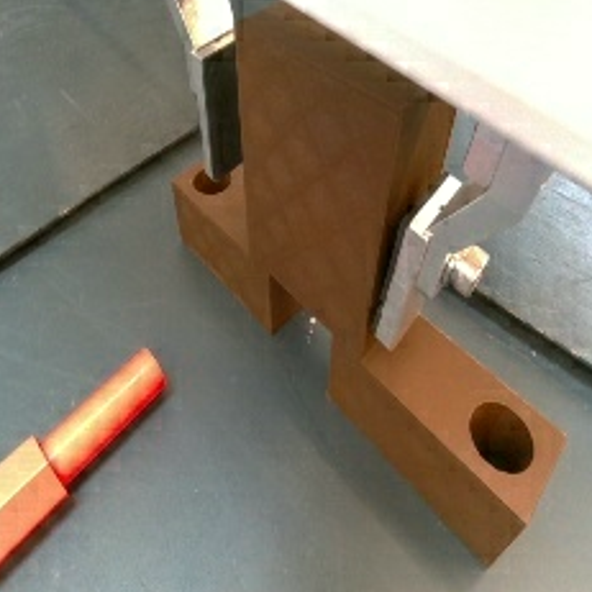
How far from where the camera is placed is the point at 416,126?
10.1 centimetres

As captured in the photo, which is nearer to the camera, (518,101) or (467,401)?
(518,101)

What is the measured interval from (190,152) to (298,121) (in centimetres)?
17.2

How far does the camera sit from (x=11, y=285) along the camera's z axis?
0.653 feet

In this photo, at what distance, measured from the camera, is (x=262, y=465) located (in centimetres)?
15.3

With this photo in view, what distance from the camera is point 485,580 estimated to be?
0.134 meters

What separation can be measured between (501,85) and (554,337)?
0.144m

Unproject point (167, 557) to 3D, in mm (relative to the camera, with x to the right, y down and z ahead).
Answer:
(-44, 67, 133)

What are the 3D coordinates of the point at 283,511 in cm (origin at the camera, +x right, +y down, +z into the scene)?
(-0.5, 5.9, 14.4)

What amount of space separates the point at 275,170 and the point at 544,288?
0.423 ft

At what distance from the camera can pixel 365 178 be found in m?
0.108

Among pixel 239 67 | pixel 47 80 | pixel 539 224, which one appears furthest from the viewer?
pixel 47 80

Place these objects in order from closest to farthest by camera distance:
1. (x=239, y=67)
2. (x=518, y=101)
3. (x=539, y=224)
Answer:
(x=518, y=101) < (x=239, y=67) < (x=539, y=224)

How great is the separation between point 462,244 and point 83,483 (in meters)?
0.144

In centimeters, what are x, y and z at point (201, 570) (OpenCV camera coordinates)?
(-3.2, 7.0, 13.2)

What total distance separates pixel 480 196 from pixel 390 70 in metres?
0.033

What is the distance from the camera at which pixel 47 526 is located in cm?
13.7

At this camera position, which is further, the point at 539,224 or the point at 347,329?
the point at 539,224

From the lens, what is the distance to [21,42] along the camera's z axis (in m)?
0.213

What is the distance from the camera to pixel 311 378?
176mm

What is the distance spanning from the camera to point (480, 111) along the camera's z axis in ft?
0.225

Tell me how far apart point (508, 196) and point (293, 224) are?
6.7 centimetres

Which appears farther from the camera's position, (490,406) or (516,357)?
(516,357)
